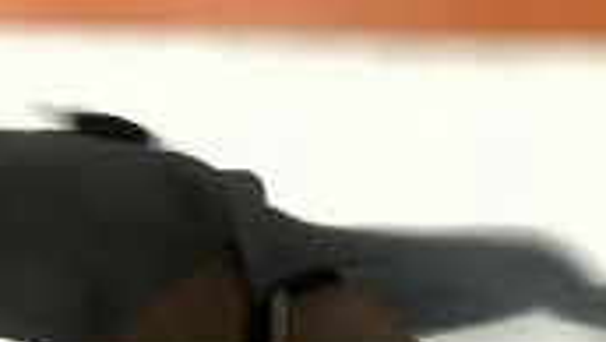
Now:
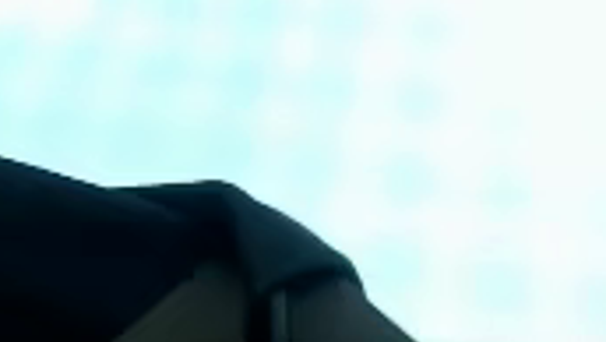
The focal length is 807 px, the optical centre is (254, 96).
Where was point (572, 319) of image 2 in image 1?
out of view
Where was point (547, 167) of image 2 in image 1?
out of view
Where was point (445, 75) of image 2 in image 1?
out of view
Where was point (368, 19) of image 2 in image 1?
[528, 169]
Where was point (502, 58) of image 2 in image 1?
out of view
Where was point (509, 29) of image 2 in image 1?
out of view
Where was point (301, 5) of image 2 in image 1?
[442, 150]
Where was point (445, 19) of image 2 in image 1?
out of view
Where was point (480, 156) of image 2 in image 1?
out of view
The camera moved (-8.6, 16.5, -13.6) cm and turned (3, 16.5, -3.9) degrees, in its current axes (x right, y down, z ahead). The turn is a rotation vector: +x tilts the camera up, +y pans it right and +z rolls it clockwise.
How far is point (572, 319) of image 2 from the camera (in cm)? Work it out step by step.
Same point in image 1: out of view, so can't triangulate
Depth ≈ 60.3 cm
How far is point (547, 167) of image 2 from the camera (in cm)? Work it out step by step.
Same point in image 1: out of view, so can't triangulate
Depth ≈ 66.4 cm
